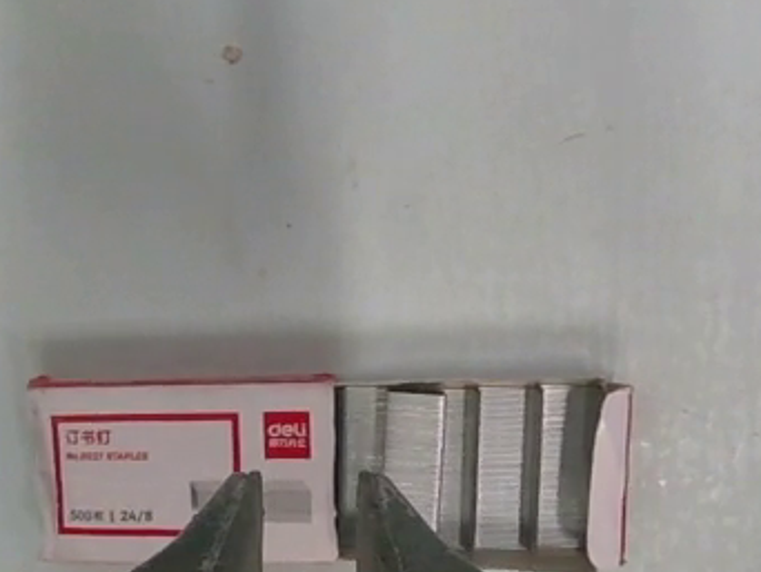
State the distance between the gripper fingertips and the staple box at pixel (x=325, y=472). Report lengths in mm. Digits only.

28

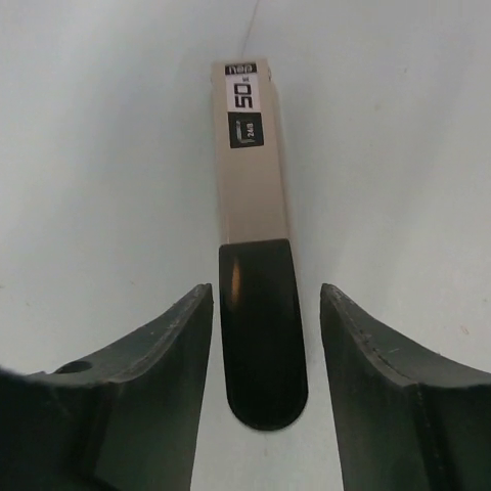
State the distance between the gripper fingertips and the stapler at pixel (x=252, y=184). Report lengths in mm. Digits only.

41

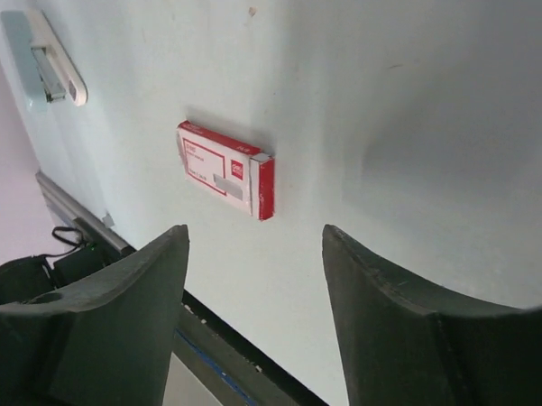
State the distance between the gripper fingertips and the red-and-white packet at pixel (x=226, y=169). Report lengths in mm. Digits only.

60

